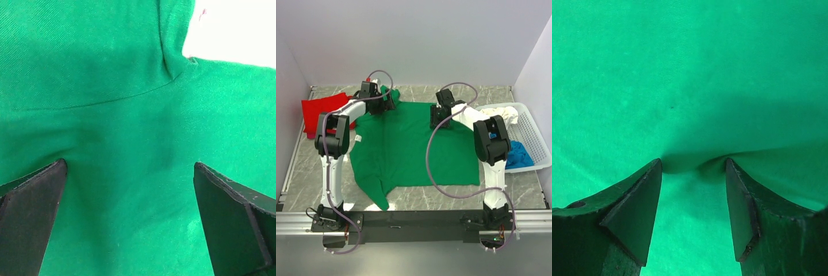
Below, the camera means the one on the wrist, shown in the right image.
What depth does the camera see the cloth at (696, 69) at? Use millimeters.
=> I'd say 127 millimeters.
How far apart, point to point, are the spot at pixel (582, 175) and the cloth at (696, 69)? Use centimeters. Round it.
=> My estimate is 13 centimeters.
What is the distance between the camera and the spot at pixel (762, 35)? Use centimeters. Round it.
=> Close to 11 centimeters.
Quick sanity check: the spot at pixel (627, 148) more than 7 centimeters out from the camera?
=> yes
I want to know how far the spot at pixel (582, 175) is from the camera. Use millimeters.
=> Maybe 188 millimeters.
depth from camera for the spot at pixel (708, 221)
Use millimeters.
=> Looks like 169 millimeters.
